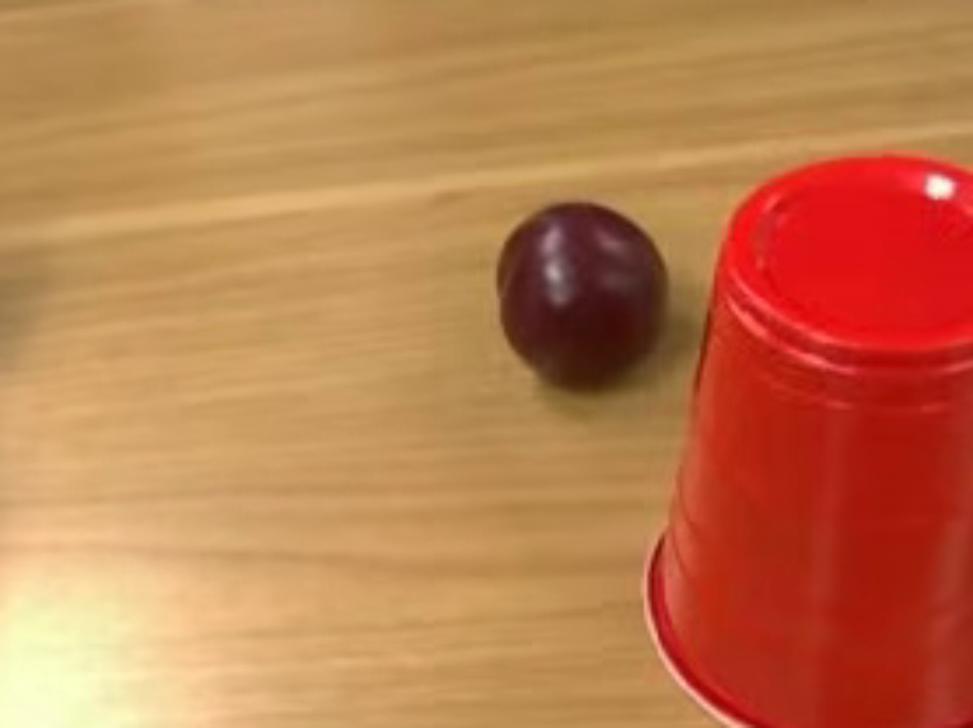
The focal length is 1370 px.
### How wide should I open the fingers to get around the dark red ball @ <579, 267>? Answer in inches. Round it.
My estimate is 2in.

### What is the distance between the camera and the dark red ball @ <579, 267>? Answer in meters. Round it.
0.39m or so.

